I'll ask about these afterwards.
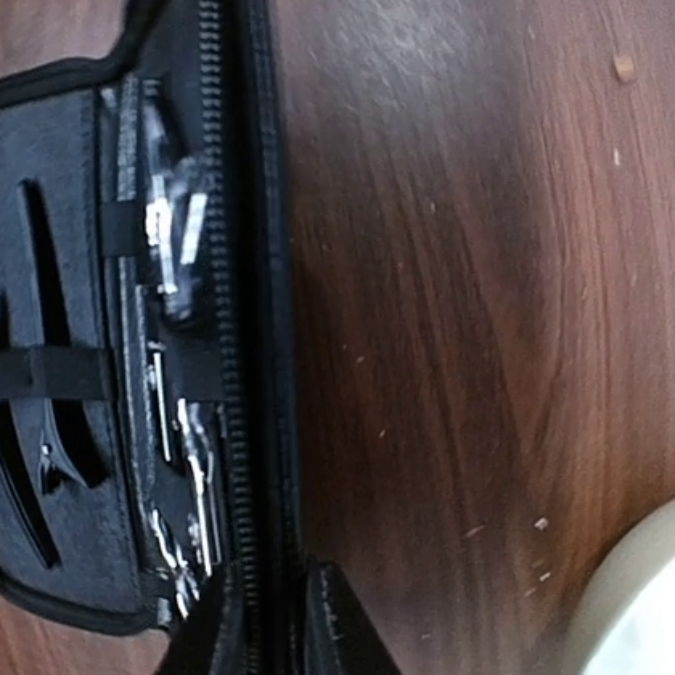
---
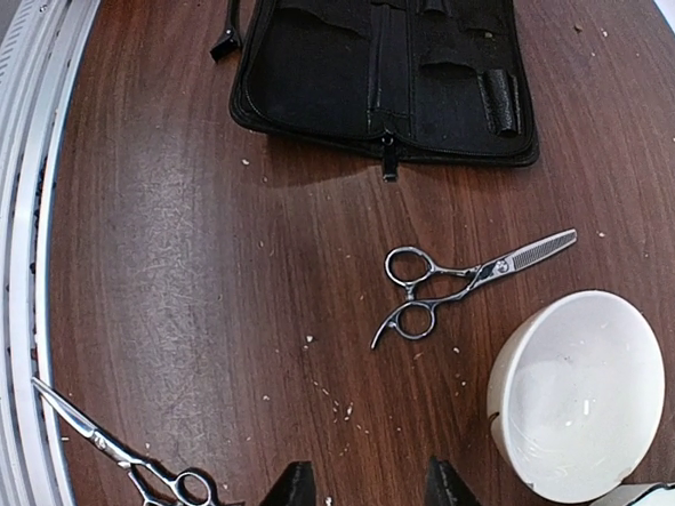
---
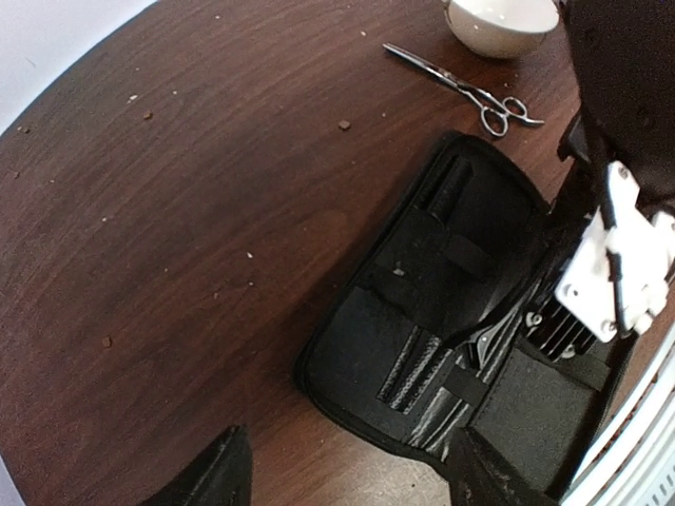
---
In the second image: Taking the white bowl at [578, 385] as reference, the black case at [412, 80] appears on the left side in the photo.
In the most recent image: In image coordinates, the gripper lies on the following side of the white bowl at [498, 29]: left.
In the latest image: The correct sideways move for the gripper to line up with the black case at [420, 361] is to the right.
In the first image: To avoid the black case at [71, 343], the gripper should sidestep right.
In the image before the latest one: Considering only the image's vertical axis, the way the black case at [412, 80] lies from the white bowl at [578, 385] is up.
